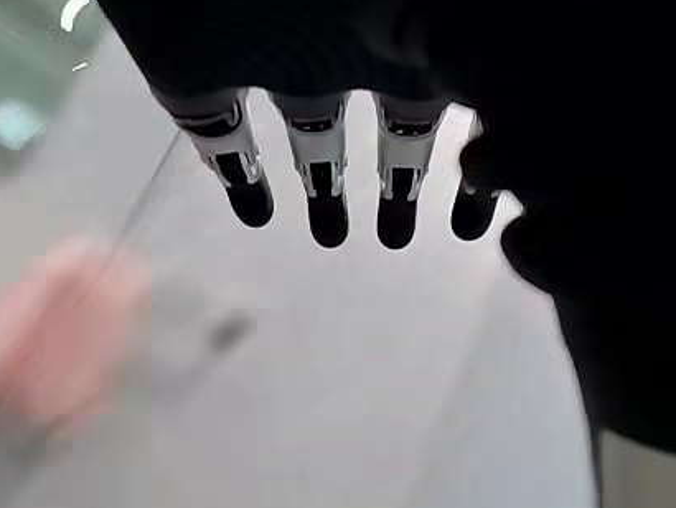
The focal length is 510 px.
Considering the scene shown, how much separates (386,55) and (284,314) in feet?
3.124

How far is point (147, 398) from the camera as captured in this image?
2.820 feet

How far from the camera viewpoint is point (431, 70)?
2.65 inches

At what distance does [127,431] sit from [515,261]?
89.8 cm

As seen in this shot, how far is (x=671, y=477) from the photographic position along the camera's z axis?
9.9 cm

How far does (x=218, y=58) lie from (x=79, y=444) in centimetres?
87.2

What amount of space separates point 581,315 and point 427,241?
113.0cm

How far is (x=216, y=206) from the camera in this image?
960 mm

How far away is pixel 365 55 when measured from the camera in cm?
7.9

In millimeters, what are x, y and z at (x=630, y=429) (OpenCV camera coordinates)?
(45, 27, 75)

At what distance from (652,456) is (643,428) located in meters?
0.014

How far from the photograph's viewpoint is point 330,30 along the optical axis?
7.6 cm

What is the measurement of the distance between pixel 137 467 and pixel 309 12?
0.919 meters

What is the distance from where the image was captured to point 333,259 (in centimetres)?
107.3

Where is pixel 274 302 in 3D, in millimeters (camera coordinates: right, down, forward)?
(-122, 96, 1000)

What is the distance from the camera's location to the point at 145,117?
0.944 metres

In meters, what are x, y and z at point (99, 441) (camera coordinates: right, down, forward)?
(-0.375, 0.297, 0.816)

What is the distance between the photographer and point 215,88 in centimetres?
9.6
